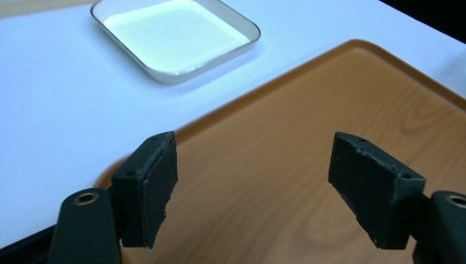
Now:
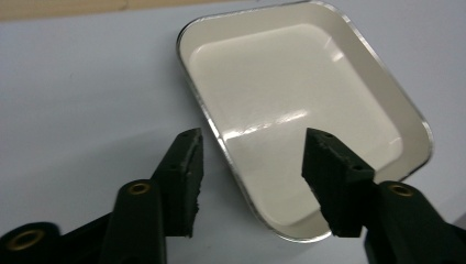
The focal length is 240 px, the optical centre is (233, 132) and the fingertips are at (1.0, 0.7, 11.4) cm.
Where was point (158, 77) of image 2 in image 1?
[86, 33]
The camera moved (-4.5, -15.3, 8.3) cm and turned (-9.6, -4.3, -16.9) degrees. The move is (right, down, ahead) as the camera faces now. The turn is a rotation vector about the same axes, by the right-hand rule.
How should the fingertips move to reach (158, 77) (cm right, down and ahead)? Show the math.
Match in image 1: (86, 33)
Lens distortion: small
Corrected for the turn = (86, 33) rotated by (9.6, 4.3, 16.9) degrees = (139, -52)
Parallax in y = -52 - 77 = -129 px
Pixels from centre = -52 - 132 = -184 px
Depth = (focal length · move down - pixels from centre · move ahead) / parallax = (240 · (-15.3) - (-184) · 8.3) / (-129) = (-3672 - (-1527.2)) / (-129) = -2144.8 / (-129) = 16.6 cm
Right of the camera = (x - centre x) · depth / focal length = (158 - 233) · 16.6 / 240 = -5.2 cm
Down from the camera = (y - centre y) · depth / focal length = (77 - 132) · 16.6 / 240 = -3.8 cm
From the fingertips = (right, down, depth) - fingertips = (-5.2, -3.8, 16.6) - (1.0, 0.7, 11.4) = (-6.2, -4.5, 5.2) cm
Between the fingers? no
